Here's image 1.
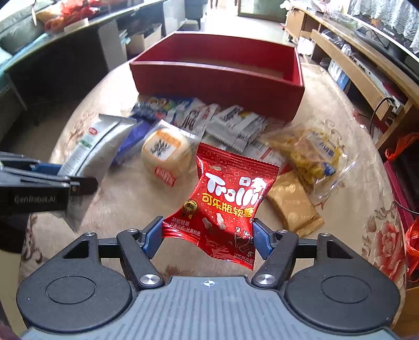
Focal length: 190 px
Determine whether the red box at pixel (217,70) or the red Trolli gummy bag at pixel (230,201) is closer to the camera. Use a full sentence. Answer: Comparing how far the red box at pixel (217,70) and the red Trolli gummy bag at pixel (230,201) are from the camera, the nearer is the red Trolli gummy bag.
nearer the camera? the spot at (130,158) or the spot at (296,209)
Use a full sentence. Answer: The nearer to the camera, of the spot at (130,158) and the spot at (296,209), is the spot at (296,209).
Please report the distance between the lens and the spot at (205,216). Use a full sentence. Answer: By my estimate, the spot at (205,216) is 12.4 centimeters from the camera.
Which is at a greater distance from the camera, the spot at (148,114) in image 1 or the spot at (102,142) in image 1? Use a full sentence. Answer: Looking at the spot at (148,114) in image 1 and the spot at (102,142) in image 1, the one further back is the spot at (148,114) in image 1.
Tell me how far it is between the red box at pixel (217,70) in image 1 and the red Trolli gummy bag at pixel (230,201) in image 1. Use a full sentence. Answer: The Euclidean distance from the red box at pixel (217,70) in image 1 to the red Trolli gummy bag at pixel (230,201) in image 1 measures 20.1 centimeters.
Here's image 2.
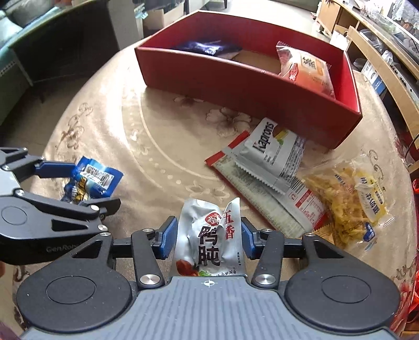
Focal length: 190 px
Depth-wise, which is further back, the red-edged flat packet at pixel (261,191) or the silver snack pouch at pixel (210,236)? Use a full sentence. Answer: Between the red-edged flat packet at pixel (261,191) and the silver snack pouch at pixel (210,236), the one lying at greater depth is the red-edged flat packet.
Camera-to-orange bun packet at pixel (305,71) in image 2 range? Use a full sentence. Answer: The camera is separated from the orange bun packet at pixel (305,71) in image 2 by 18.5 centimeters.
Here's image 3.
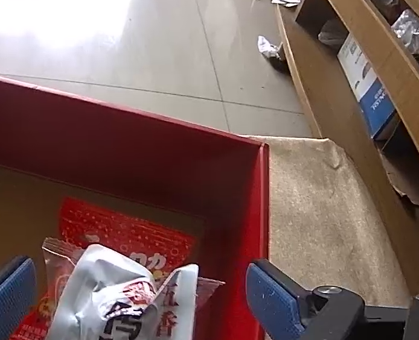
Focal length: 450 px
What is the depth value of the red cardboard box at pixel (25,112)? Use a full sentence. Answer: Seen from the camera, the red cardboard box at pixel (25,112) lies at a depth of 24.7 centimeters.
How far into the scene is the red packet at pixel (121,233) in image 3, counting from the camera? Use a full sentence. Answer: The distance from the camera to the red packet at pixel (121,233) in image 3 is 25.0 centimeters.
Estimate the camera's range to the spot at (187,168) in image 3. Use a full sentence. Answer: The distance from the camera to the spot at (187,168) in image 3 is 26.9 centimeters.
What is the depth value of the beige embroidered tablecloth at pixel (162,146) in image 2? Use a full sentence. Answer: Along the camera's viewing axis, the beige embroidered tablecloth at pixel (162,146) in image 2 is 21.3 centimeters out.
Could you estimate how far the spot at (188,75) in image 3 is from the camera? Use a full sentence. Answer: The depth at the spot at (188,75) in image 3 is 87.2 centimeters.
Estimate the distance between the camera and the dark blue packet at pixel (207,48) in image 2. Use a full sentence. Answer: Along the camera's viewing axis, the dark blue packet at pixel (207,48) in image 2 is 24.5 centimeters out.
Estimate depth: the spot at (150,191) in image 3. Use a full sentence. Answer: The spot at (150,191) in image 3 sits 28.2 centimeters from the camera.
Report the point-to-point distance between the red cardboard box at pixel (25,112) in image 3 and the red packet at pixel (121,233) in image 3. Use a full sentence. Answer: The red cardboard box at pixel (25,112) in image 3 and the red packet at pixel (121,233) in image 3 are 9.1 centimeters apart.
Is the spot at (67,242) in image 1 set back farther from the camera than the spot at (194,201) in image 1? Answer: yes
